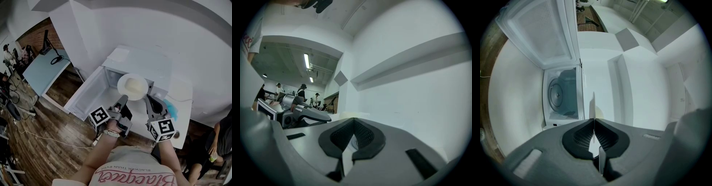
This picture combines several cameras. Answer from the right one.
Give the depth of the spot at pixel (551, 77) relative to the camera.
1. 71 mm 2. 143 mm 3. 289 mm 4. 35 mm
3. 289 mm

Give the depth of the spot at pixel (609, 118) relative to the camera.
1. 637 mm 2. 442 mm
1. 637 mm

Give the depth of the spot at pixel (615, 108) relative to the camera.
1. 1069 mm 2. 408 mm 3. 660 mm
3. 660 mm

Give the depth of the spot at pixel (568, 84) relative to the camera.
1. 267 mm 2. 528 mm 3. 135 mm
2. 528 mm

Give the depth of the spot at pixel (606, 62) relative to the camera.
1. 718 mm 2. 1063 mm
1. 718 mm

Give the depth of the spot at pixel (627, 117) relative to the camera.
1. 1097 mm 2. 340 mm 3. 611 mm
3. 611 mm

